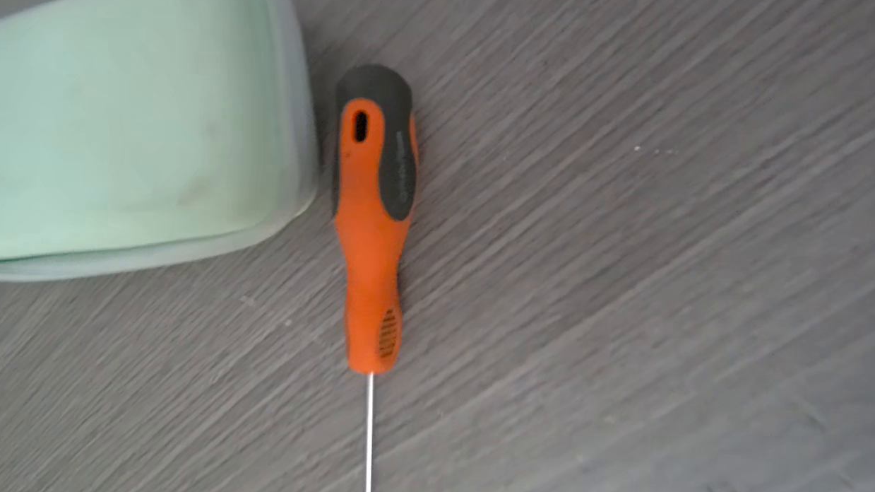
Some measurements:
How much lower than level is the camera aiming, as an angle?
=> about 75°
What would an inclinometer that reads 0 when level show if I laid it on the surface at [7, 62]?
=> about 3°
